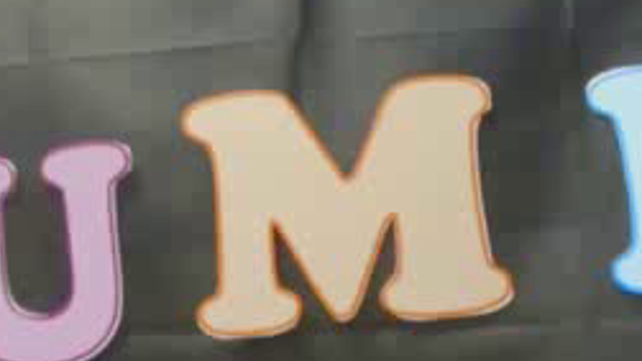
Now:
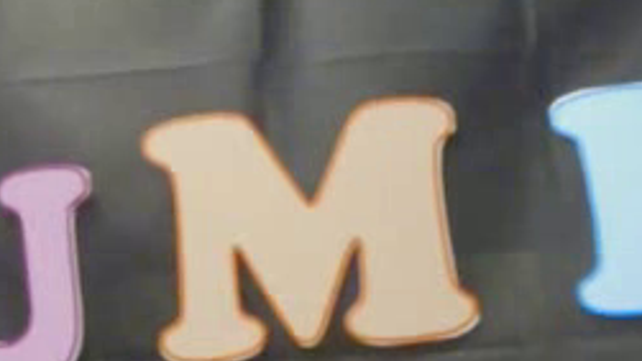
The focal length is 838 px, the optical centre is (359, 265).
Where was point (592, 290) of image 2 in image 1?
[626, 269]
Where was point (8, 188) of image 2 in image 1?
[52, 164]
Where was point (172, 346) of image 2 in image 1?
[210, 320]
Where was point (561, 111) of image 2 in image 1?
[597, 90]
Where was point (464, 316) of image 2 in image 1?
[498, 292]
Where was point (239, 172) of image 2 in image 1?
[277, 149]
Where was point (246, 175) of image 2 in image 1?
[284, 152]
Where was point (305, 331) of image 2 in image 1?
[341, 306]
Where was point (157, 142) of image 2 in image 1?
[197, 119]
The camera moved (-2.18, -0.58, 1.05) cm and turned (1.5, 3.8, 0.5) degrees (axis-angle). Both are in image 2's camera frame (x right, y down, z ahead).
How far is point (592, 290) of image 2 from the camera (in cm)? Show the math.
Same point in image 1: (626, 269)
Lens distortion: too large to triangulate
Depth ≈ 91.3 cm
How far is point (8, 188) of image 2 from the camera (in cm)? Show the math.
Same point in image 1: (52, 164)
Lens distortion: too large to triangulate
Depth ≈ 97.8 cm
